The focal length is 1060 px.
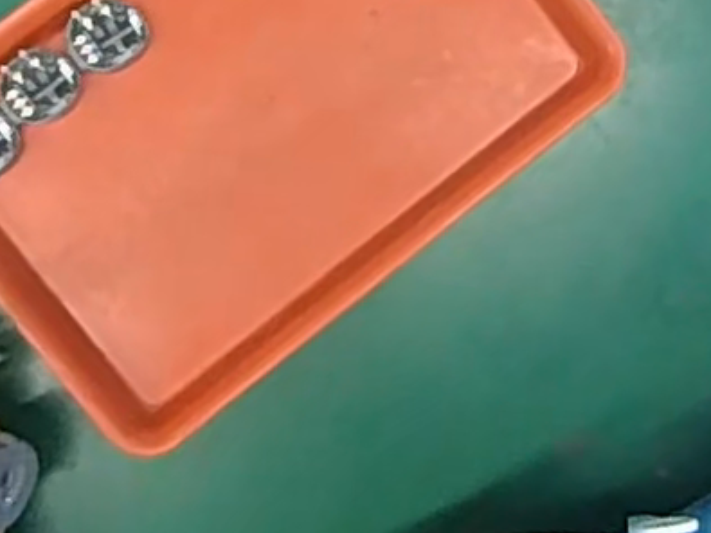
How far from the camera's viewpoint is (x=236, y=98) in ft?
1.306

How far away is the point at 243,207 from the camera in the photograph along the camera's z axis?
1.331 feet

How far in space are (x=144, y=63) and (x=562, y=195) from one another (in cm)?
17.0

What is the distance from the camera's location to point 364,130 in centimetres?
40.4

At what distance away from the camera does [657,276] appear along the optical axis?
426 millimetres

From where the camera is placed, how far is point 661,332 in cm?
42.7

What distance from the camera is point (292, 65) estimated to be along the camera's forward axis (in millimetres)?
397

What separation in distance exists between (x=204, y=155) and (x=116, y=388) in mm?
91

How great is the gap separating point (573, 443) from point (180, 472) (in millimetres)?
152

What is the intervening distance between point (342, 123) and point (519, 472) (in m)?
0.153

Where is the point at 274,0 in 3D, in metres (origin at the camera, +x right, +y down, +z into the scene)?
(-0.031, -0.100, 0.391)

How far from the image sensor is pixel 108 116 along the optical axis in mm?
394

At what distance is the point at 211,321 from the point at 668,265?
0.183 m

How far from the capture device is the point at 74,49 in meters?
0.383

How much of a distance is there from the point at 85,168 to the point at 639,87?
0.219 meters

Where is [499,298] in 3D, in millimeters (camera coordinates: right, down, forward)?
(57, 12, 423)

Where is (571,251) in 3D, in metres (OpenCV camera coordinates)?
(0.087, -0.006, 0.423)

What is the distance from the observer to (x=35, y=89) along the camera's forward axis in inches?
15.05
